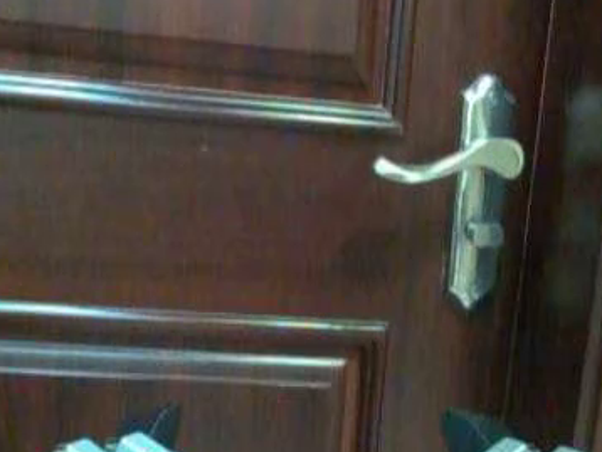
Question: The surface at [73, 26] is how far from the camera, in cm? Tell me briefly.
Answer: I'd estimate 46 centimetres.

Question: Looking at this photo, what's the depth of the silver lever handle at pixel [466, 175], in cm? Tell me briefly.
Answer: The depth is 50 centimetres.

Question: Please tell me the depth of the surface at [174, 264] as seen from the camera. [cm] Tell me briefly.
Answer: Its depth is about 50 centimetres.

Question: How far from the camera would you say the surface at [273, 242] is, in cm? Tell me briefly.
Answer: The camera is 51 centimetres from the surface at [273, 242].

Question: For the log: distance between the surface at [108, 86] and the surface at [268, 21], in cm? Tell me briefly.
Answer: Roughly 15 centimetres.

Question: From the camera, how far is the surface at [268, 21], in cm? Tell me briefly.
Answer: Looks like 48 centimetres.

